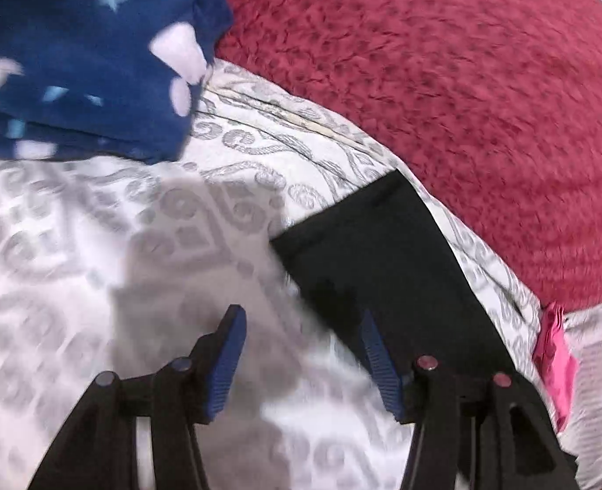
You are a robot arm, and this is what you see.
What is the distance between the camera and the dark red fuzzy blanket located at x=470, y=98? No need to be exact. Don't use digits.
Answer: eighteen centimetres
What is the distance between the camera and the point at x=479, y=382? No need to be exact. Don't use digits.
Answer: seven centimetres
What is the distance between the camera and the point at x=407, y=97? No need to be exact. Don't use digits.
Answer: twenty centimetres
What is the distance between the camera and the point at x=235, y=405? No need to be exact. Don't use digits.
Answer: ten centimetres
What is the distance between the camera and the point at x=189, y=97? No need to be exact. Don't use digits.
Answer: fifteen centimetres
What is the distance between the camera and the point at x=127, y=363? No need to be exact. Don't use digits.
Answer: nine centimetres
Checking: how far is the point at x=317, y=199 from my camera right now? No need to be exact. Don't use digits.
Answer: nineteen centimetres
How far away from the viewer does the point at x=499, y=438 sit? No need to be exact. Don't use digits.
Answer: four centimetres
